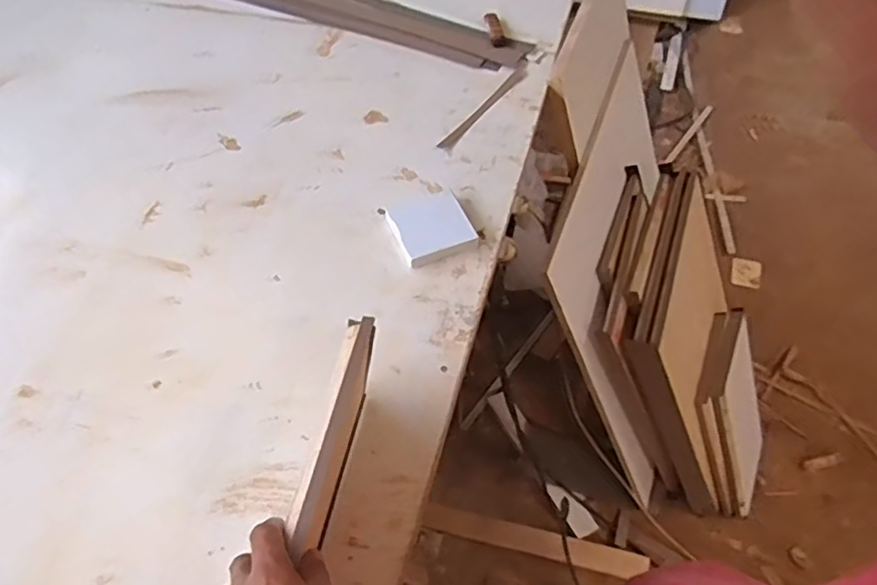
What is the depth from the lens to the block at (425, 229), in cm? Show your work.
Edge pixels: (396, 241), (465, 212)
Real size across the view ≈ 8.4 cm
Size in the image = √((465 - 396)² + (241 - 212)²) = 75 px
Focal length ≈ 630 px
Distance from the camera = focal length × real size / size in the image = 630 × 8.4 / 75 = 70.6 cm
